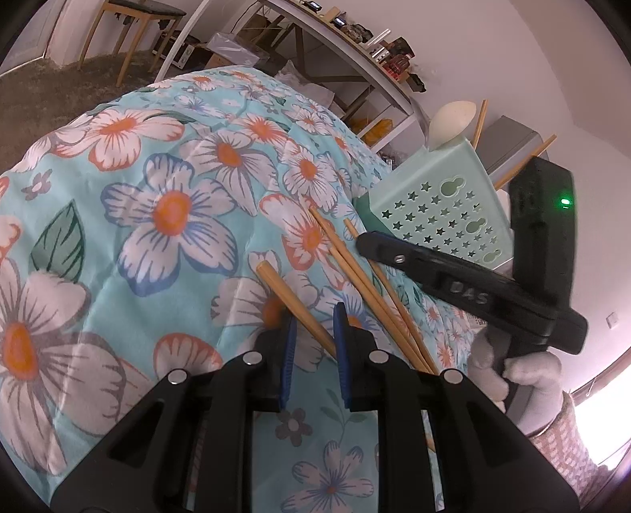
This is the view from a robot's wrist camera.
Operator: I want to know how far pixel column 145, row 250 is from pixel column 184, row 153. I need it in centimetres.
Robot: About 5.8 cm
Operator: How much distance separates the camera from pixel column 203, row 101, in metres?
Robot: About 0.158 m
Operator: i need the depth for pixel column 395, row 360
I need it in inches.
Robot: About 3.0 in
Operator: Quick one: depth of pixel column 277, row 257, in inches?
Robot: About 4.9 in
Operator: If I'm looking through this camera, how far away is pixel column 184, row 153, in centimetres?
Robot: About 10.4 cm
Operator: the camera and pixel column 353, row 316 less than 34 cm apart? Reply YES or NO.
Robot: YES
